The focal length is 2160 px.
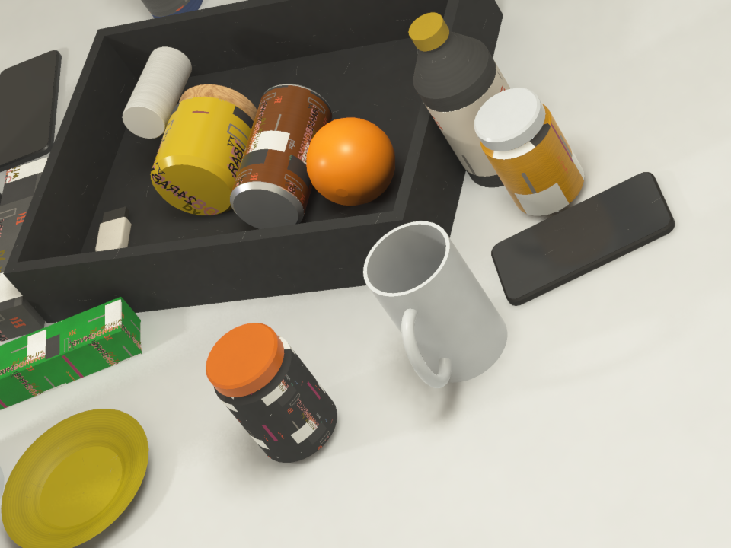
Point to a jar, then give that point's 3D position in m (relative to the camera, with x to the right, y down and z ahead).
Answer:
[528,151], at (0.129, -0.097, 1.714)

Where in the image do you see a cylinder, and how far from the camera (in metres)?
(157, 92), 1.956 metres

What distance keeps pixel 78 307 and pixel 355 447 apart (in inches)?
14.07

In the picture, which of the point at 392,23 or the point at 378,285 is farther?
the point at 392,23

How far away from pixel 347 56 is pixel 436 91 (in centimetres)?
28.5

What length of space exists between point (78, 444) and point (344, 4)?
1.543 ft

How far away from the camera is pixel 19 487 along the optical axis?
183.2 cm

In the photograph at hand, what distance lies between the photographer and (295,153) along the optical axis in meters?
1.879

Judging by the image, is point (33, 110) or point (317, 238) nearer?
point (317, 238)

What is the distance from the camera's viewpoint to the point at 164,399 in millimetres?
1839

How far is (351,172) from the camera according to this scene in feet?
5.983

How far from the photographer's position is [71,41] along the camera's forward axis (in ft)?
7.342

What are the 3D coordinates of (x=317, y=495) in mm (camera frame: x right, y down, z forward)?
(-37, 174, 1693)

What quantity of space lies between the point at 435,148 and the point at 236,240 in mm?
183

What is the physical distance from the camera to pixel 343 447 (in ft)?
5.620

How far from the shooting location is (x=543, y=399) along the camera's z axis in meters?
1.653

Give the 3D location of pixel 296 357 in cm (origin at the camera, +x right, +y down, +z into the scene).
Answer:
(-5.4, 6.5, 168.7)

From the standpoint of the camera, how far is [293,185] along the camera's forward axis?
1.863 metres

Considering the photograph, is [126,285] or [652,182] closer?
[652,182]
